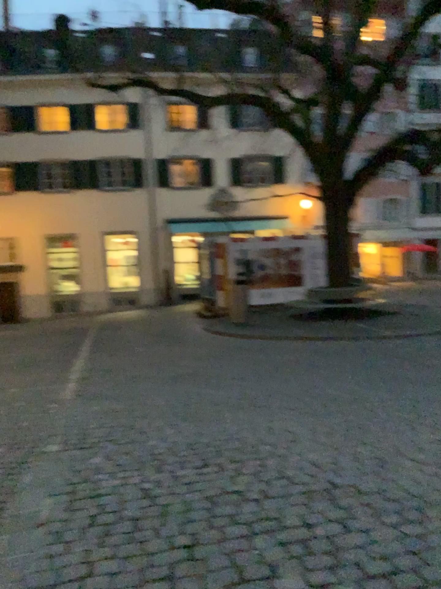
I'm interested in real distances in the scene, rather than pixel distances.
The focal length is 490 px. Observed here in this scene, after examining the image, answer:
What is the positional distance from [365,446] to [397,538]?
1277 millimetres

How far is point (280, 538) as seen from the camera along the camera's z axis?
98.1 inches

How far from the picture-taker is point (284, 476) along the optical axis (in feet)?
10.6

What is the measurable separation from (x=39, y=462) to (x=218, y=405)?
1850 millimetres

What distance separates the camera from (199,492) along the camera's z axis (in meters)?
3.06

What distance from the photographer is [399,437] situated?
12.7 feet

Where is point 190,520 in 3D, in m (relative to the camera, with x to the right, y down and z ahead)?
(-0.16, 1.29, 2.73)

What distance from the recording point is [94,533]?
2652mm

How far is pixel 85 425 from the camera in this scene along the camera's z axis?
4.53m

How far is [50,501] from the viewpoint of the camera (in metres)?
3.06

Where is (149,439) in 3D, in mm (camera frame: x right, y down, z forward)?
(-585, 1259, 4090)

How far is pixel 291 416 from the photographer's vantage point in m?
4.52

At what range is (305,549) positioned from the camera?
2379 millimetres

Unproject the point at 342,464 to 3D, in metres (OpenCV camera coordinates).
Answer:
(0.85, 1.22, 3.39)
